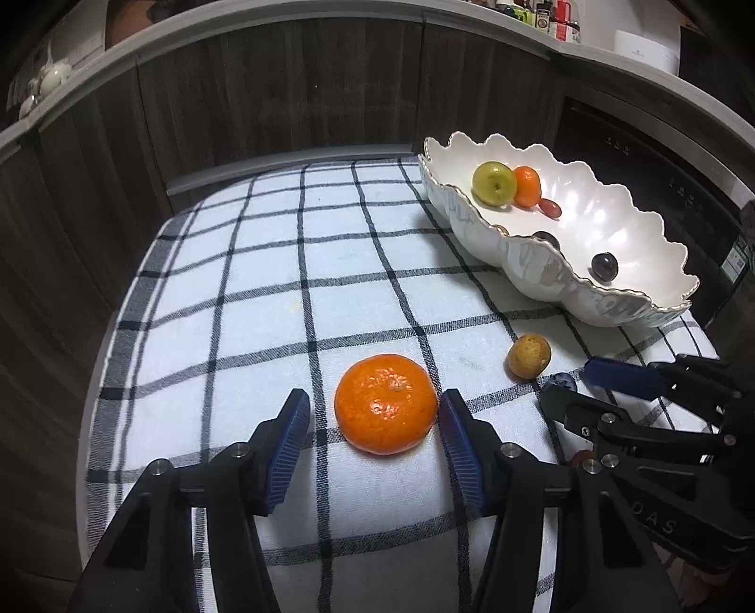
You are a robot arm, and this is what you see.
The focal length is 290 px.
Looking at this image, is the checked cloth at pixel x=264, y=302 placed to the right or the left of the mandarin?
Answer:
Left.
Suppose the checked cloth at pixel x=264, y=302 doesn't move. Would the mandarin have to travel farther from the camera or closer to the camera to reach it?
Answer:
Farther.
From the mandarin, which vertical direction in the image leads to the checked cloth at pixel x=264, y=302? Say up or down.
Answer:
Up.
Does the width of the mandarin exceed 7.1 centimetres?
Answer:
No.
